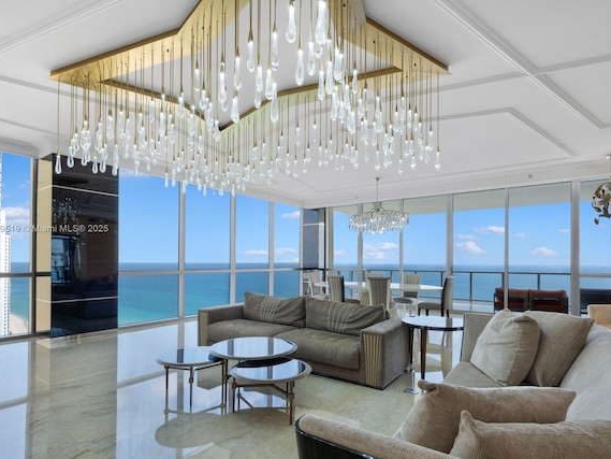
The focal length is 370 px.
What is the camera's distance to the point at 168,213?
8273 mm

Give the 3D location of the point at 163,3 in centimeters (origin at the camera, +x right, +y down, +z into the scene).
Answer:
(-90, -144, 240)

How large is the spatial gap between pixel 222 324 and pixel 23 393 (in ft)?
6.26

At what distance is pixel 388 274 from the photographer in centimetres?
943

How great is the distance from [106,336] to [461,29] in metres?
5.90

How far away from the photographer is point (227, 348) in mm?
3246

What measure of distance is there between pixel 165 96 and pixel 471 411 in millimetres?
3789

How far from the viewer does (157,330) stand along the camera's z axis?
20.5 feet

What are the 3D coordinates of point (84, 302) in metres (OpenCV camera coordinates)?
(-3.34, 1.11, 5.73)

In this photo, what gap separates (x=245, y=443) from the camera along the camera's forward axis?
2466 millimetres

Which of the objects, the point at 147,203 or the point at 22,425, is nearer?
the point at 22,425

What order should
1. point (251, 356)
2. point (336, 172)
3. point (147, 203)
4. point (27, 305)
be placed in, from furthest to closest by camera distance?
point (147, 203)
point (336, 172)
point (27, 305)
point (251, 356)

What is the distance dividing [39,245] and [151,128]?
2816 millimetres

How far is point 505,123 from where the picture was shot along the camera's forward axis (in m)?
4.43

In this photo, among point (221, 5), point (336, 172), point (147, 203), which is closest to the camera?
point (221, 5)

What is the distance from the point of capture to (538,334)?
90.6 inches

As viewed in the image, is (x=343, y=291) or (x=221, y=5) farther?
(x=343, y=291)

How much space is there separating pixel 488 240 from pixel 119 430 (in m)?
7.56

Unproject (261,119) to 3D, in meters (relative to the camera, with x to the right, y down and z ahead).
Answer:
(-0.53, -1.31, 4.49)

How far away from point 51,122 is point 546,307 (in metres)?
8.47

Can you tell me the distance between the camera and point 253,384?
2.69m

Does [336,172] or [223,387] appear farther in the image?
[336,172]

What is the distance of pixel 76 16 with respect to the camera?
8.14 ft
